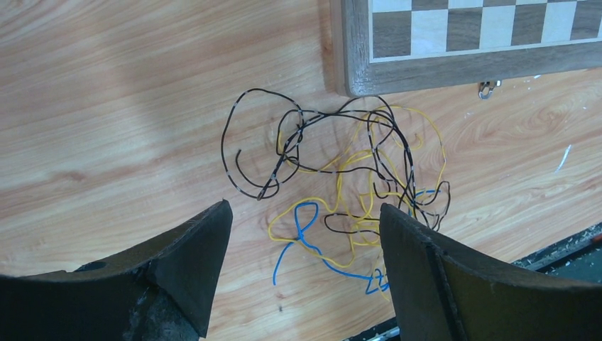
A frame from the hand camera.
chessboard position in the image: (x=461, y=43)
